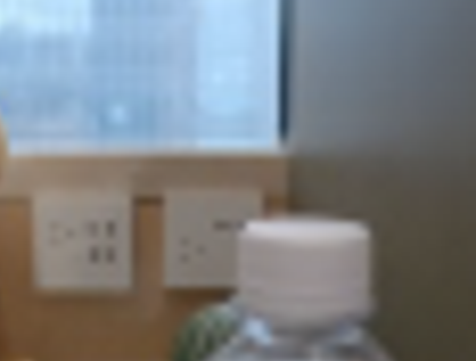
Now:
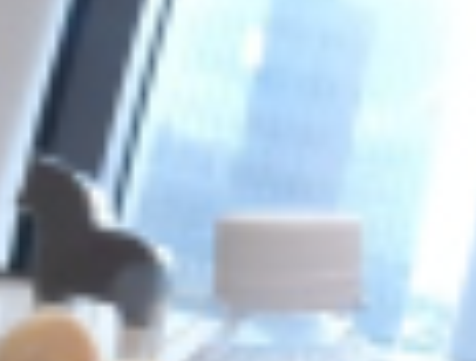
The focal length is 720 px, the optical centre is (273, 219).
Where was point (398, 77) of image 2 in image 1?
out of view
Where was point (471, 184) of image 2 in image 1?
out of view
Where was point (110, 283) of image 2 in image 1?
out of view
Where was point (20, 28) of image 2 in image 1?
out of view
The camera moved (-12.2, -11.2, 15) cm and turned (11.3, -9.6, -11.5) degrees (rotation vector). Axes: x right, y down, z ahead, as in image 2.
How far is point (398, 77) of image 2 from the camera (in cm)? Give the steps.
In image 1: out of view, so can't triangulate
Depth by eye ≈ 119.5 cm
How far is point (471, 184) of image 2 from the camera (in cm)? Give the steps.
In image 1: out of view, so can't triangulate
Depth by eye ≈ 121.2 cm
